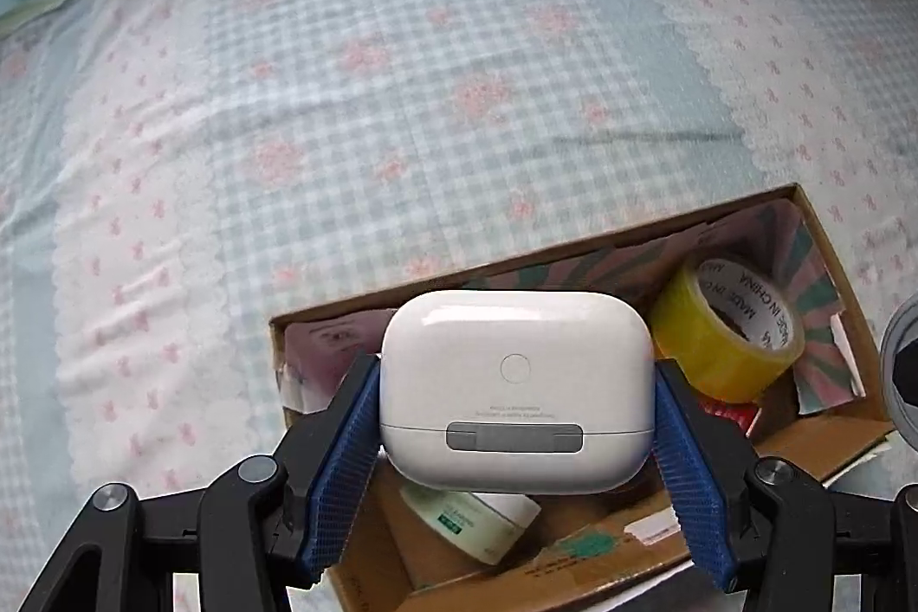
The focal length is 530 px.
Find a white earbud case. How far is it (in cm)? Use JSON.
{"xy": [513, 389], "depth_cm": 9.9}
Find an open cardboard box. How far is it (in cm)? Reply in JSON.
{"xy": [830, 270], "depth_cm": 27.8}
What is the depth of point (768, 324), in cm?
32.7
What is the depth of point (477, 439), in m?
0.097
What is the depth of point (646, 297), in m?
0.351
